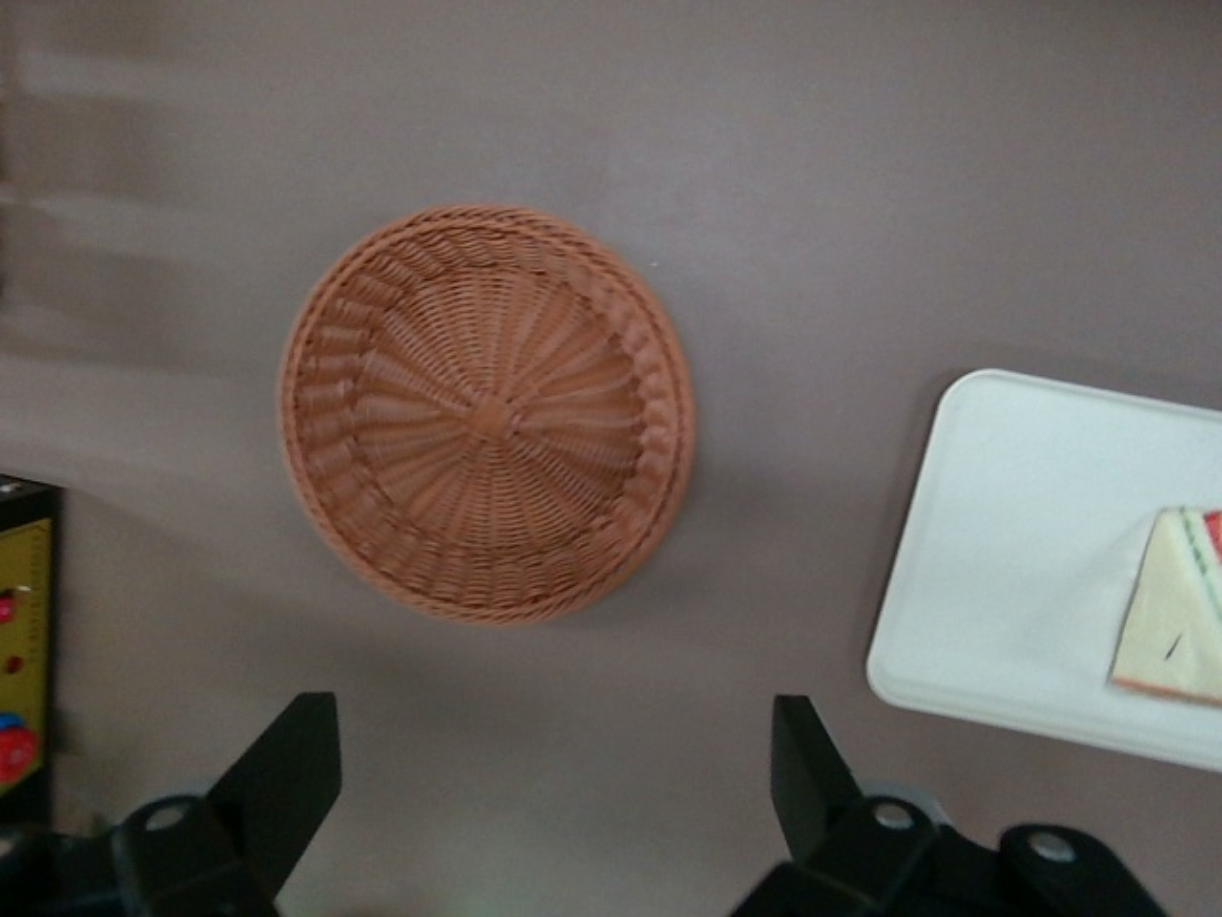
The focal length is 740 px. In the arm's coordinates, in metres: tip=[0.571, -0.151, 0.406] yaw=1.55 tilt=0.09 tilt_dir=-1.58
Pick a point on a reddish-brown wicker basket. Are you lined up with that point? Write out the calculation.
Reddish-brown wicker basket: at (489, 434)
Spot straight below the gripper: (641, 453)
Gap right in the image ≈ -0.114 m
Gap up in the image ≈ 0.012 m
Image right, in the arm's axes = (cos(yaw), sin(yaw)) = (cos(1.55), sin(1.55)) = (0.021, 1.000)
Image up, in the arm's axes = (-sin(yaw), cos(yaw)) = (-1.000, 0.021)
Move = gap right * image right + gap up * image up = -0.114 * (0.021, 1.000) + 0.012 * (-1.000, 0.021) = (-0.014, -0.114) m
Goal = tip + move = (0.571, -0.151) + (-0.014, -0.114) = (0.557, -0.265) m
Length of the move = sqrt((-0.014)^2 + (-0.114)^2) = 0.115 m
Lined up (within 0.02 m)? 0.115 >= 0.02, so no
